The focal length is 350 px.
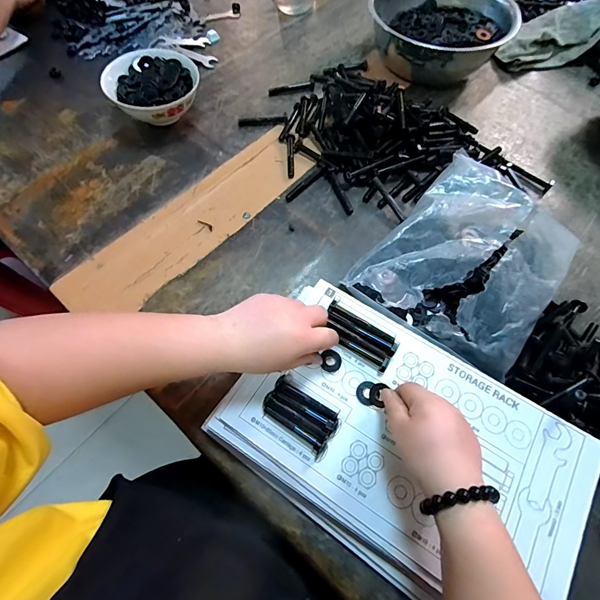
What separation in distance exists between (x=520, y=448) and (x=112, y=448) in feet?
3.726

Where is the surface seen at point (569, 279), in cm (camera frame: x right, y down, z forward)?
(37.2, -2.9, 48.5)

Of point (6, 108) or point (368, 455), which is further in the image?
point (6, 108)

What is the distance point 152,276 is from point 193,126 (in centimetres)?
28.4

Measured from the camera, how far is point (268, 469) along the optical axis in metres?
0.342

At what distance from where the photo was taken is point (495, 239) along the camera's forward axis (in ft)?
1.451

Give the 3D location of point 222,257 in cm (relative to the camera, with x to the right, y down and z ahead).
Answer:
(-10.3, -5.6, 46.7)

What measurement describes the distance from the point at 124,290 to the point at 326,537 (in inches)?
14.16

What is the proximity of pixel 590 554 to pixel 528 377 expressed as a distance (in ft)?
0.568

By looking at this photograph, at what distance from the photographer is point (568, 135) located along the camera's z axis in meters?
0.605

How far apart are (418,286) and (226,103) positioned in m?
0.455

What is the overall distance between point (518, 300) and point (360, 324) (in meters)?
0.188

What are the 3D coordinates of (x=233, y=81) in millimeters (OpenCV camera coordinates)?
(-120, -392, 632)

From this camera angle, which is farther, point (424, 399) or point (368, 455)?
point (368, 455)

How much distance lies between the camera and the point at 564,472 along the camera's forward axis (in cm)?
34.0

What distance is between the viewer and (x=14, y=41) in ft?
2.163

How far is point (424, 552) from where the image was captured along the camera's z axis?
1.006 ft

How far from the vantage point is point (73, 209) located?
495 millimetres

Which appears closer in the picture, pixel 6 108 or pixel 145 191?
pixel 145 191

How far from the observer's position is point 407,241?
1.465 ft

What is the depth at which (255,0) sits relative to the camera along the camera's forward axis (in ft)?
2.501

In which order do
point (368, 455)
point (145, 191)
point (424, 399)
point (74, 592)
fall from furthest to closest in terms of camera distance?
point (145, 191) → point (368, 455) → point (424, 399) → point (74, 592)

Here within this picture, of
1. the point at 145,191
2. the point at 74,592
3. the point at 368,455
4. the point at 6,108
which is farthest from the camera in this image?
the point at 6,108
